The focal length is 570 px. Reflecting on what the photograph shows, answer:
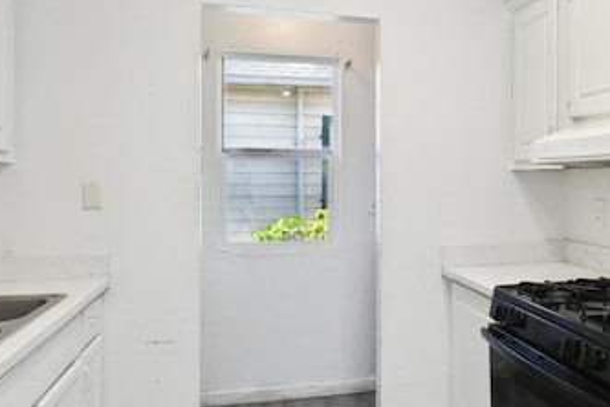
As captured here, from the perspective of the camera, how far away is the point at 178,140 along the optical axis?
255 centimetres

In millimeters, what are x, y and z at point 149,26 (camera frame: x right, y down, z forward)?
(-648, -756, 2521)

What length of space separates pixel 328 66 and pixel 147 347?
77.0 inches

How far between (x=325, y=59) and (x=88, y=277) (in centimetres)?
188

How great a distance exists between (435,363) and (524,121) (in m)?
1.22

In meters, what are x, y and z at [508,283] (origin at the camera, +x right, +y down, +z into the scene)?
(0.82, 0.32, 2.22)

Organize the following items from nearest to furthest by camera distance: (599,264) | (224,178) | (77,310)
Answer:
(77,310) < (599,264) < (224,178)

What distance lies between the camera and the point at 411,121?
8.71 feet

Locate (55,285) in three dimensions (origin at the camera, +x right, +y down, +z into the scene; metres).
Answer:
(-0.95, 0.31, 2.40)

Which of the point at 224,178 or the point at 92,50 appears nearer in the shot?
the point at 92,50

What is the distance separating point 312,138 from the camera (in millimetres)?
3621

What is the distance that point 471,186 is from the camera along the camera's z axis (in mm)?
2697

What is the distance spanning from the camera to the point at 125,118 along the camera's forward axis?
2525mm

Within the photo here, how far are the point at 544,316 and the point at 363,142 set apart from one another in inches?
82.3

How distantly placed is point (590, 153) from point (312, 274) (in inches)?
84.6

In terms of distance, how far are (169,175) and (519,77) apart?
1649mm

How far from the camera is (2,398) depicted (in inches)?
59.5

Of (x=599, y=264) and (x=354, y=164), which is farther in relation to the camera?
(x=354, y=164)

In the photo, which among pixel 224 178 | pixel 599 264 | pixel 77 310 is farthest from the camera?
pixel 224 178

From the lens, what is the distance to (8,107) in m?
2.38

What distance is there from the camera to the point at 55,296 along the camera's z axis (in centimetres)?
217

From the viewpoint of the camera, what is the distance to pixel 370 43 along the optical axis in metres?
3.59

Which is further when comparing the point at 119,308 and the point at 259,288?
the point at 259,288
